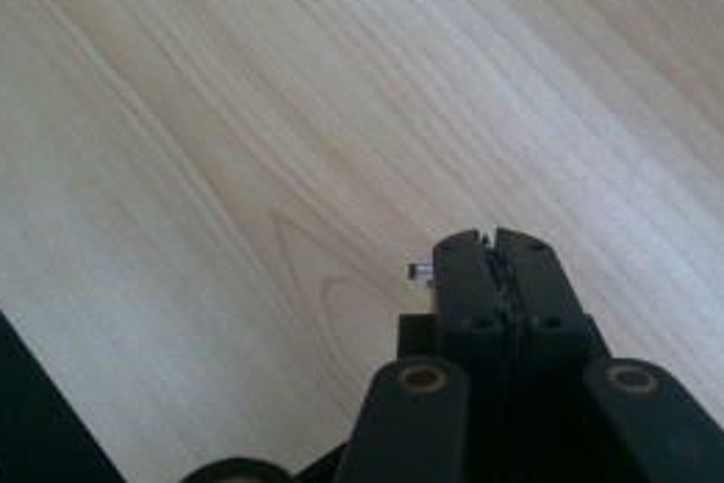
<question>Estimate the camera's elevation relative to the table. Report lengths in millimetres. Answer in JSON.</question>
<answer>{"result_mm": 204}</answer>
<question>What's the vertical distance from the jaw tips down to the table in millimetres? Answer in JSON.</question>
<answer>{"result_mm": 92}</answer>
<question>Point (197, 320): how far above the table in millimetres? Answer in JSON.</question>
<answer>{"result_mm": 0}</answer>
